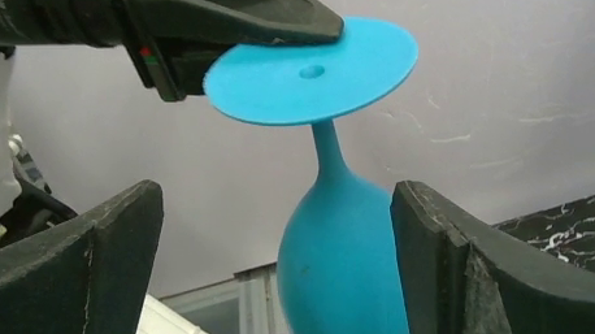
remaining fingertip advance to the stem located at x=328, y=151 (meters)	0.038
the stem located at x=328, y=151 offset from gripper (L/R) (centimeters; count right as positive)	1.8
